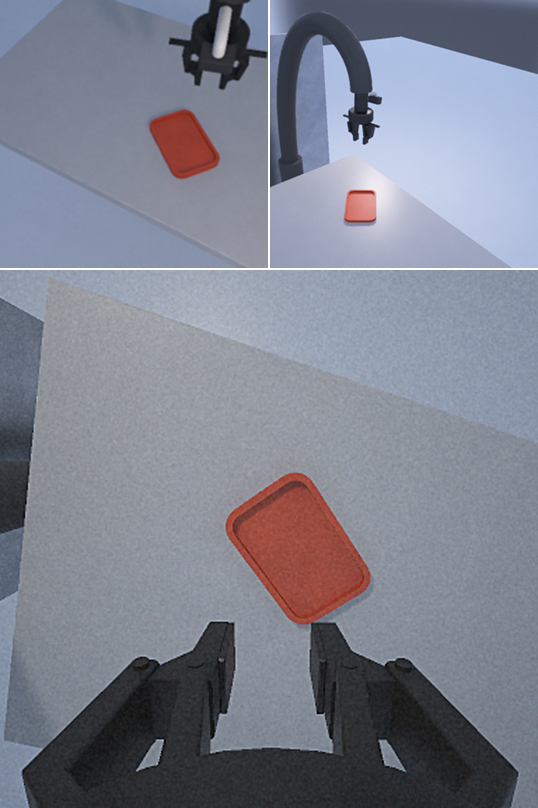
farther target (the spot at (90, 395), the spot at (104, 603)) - The spot at (104, 603).
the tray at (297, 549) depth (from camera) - 0.343 m.
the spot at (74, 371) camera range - 0.303 m.
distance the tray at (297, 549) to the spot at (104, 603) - 0.224 m.
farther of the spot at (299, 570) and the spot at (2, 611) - The spot at (2, 611).
